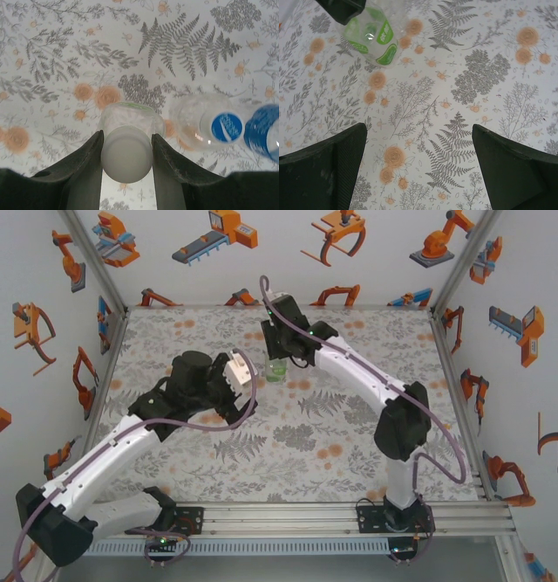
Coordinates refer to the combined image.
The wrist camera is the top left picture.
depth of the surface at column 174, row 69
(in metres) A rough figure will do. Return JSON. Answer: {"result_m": 0.33}
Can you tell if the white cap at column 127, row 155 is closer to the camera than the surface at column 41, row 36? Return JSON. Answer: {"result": true}
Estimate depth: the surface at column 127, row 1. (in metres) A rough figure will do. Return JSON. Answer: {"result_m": 0.33}
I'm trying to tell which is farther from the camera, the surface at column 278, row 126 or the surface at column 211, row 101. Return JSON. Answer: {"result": "surface at column 211, row 101"}
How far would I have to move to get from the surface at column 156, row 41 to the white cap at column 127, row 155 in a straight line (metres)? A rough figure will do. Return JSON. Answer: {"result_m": 0.24}
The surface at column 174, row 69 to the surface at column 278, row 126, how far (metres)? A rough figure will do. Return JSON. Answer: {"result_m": 0.17}
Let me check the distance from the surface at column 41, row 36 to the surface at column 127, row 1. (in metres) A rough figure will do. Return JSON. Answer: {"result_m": 0.15}
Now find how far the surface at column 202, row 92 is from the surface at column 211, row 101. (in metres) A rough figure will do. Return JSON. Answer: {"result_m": 0.02}
